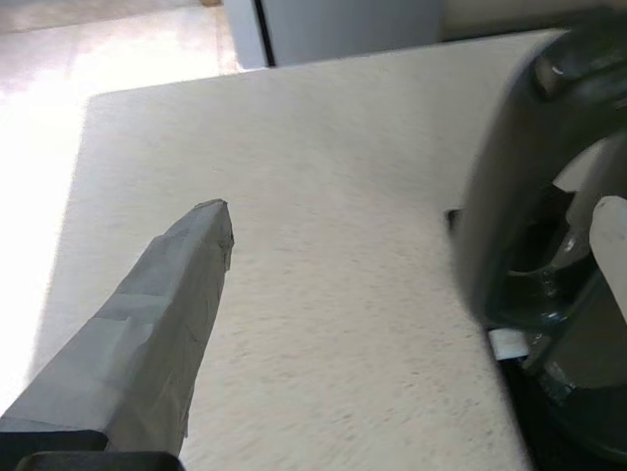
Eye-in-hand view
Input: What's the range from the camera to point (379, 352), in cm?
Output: 33.9
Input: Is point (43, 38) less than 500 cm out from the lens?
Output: Yes.
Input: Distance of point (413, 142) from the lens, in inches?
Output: 17.9
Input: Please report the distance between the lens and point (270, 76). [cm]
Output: 54.2
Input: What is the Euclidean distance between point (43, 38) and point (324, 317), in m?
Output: 2.330
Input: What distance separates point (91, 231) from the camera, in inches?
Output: 17.3
